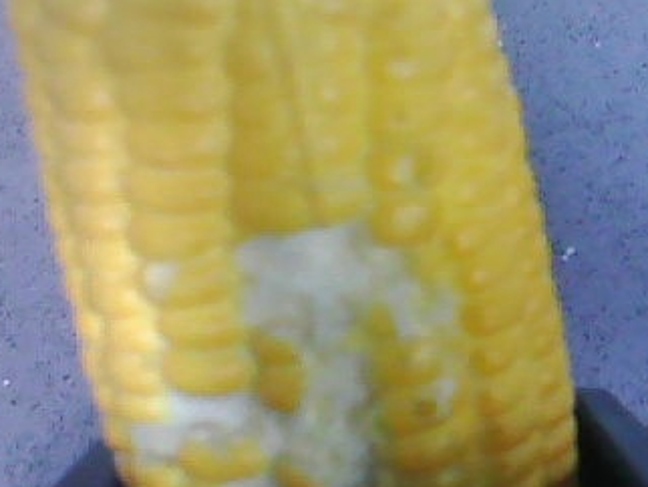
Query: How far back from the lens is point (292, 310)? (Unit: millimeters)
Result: Approximately 90 mm.
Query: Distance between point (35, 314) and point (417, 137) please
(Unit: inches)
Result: I'd say 16.3 in.
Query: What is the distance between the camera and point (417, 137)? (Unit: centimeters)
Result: It's about 8.9 cm away.
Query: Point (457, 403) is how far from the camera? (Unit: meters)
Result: Around 0.093 m.
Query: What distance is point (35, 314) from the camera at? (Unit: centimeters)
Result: That's 47.5 cm.
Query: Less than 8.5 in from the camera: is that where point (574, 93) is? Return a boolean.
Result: False
